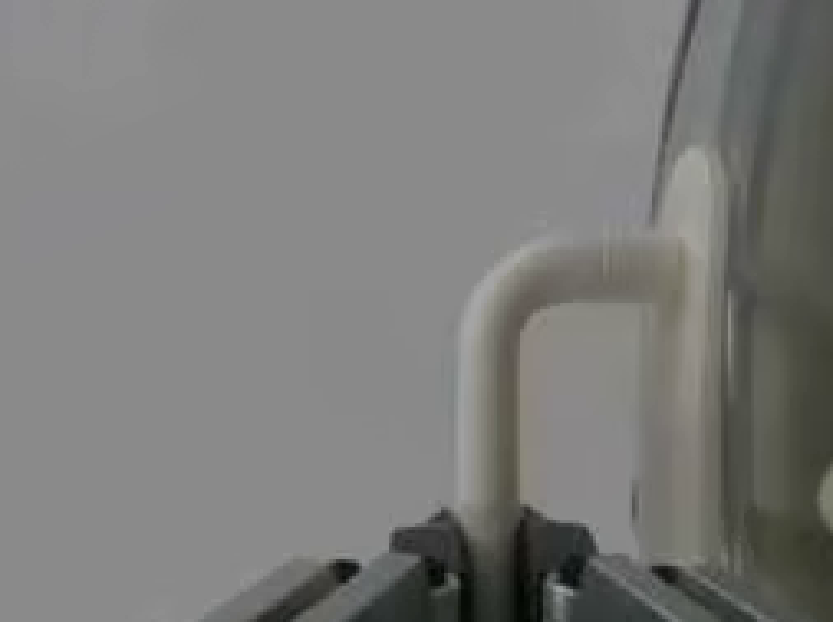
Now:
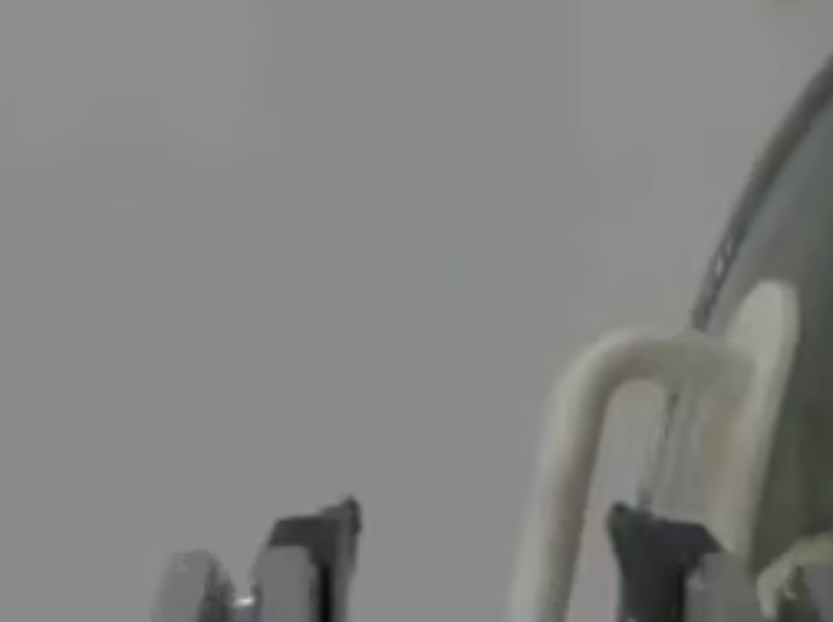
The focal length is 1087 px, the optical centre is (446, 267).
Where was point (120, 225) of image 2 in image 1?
[74, 240]
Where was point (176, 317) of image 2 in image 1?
[161, 319]
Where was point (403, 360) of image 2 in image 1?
[412, 294]
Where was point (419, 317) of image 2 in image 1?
[416, 244]
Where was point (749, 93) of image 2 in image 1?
out of view
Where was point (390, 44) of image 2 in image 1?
out of view
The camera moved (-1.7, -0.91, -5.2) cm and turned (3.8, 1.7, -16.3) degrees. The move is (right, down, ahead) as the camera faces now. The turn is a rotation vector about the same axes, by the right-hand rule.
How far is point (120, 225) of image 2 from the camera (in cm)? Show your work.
Same point in image 1: (74, 240)
Lens distortion: small
Corrected for the turn = (74, 240) rotated by (-3.8, -1.7, 16.3) degrees = (52, 202)
Parallax in x = 52 - 120 = -68 px
Pixels from centre = 52 - 446 = -394 px
Depth = (focal length · move right - pixels from centre · move ahead) / parallax = (1087 · (-1.7) - (-394) · (-5.2)) / (-68) = (-1847.9 - 2048.8) / (-68) = -3896.7 / (-68) = 57.3 cm
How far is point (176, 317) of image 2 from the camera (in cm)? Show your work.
Same point in image 1: (161, 319)
Lens distortion: small
Corrected for the turn = (161, 319) rotated by (-3.8, -1.7, 16.3) degrees = (112, 304)
Parallax in x = 112 - 176 = -64 px
Pixels from centre = 112 - 446 = -334 px
Depth = (focal length · move right - pixels from centre · move ahead) / parallax = (1087 · (-1.7) - (-334) · (-5.2)) / (-64) = (-1847.9 - 1736.8) / (-64) = -3584.7 / (-64) = 56.0 cm
